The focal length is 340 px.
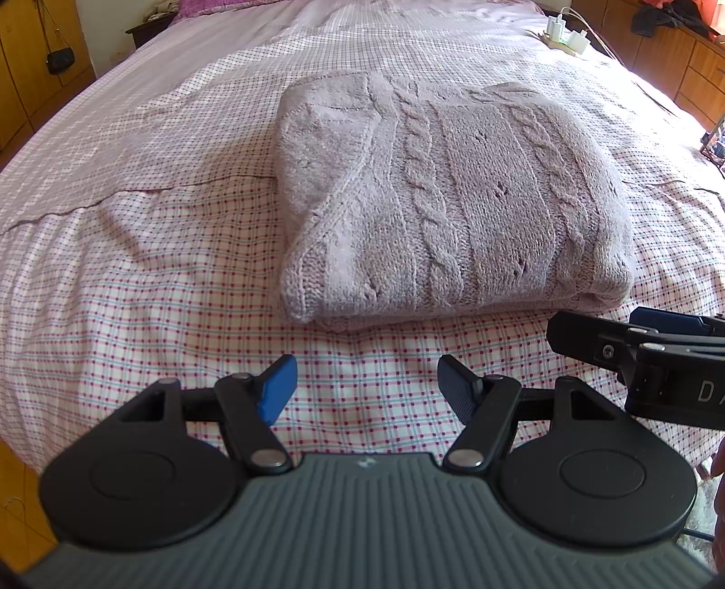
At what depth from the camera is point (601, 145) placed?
29.4 centimetres

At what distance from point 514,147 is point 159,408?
0.228 meters

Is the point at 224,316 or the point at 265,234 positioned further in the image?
the point at 265,234

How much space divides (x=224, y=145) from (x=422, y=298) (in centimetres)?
23.1

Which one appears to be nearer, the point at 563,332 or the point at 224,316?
the point at 563,332

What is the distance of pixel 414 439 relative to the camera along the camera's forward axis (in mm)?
146

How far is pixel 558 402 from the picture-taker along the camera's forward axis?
75mm

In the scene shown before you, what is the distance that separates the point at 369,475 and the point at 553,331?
11.5 cm

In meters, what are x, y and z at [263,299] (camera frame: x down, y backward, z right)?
(0.012, -0.183, -0.058)

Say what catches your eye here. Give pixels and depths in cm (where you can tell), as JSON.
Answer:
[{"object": "lilac cable-knit sweater", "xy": [448, 204]}, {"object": "checked bed sheet", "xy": [135, 281], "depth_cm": 18.2}]

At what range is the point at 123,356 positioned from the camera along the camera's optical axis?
0.155 meters

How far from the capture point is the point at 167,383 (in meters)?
0.084

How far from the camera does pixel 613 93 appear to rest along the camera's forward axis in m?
0.414

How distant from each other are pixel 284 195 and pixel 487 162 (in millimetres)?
121

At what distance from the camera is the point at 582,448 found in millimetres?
54

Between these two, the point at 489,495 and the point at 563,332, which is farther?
the point at 563,332

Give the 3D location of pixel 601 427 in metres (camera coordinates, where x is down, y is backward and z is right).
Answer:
(0.035, -0.059, 0.054)

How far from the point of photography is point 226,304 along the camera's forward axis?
0.180 metres
